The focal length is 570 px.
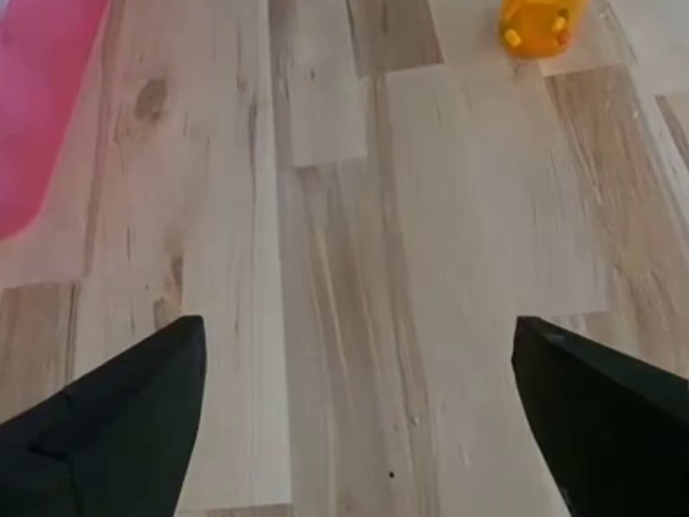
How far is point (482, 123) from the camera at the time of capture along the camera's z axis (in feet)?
0.88

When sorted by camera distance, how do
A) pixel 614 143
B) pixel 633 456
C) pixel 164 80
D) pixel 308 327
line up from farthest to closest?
pixel 164 80 → pixel 614 143 → pixel 308 327 → pixel 633 456

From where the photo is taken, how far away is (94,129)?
29.4cm

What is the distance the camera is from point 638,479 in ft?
0.25

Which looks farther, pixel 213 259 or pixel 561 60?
pixel 561 60

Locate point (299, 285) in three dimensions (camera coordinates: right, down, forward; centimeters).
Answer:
(-1.9, 1.1, 24.2)

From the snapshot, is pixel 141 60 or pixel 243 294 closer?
pixel 243 294

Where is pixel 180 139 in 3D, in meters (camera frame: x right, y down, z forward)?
(-0.084, -0.060, 0.284)

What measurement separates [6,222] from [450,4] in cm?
25.1

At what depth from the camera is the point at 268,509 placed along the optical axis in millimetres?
205

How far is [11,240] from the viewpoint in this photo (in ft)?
0.88

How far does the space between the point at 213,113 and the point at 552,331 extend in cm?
23.3

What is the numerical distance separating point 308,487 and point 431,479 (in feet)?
0.14

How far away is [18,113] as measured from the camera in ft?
0.82

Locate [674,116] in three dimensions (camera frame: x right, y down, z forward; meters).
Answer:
(0.146, -0.063, 0.258)

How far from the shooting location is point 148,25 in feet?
1.06

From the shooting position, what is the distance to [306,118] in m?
0.28

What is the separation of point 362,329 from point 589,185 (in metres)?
0.12

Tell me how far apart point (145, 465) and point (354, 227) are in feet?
0.60

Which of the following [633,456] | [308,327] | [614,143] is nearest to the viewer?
[633,456]

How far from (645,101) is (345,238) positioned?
15.1 centimetres

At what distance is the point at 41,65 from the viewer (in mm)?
271
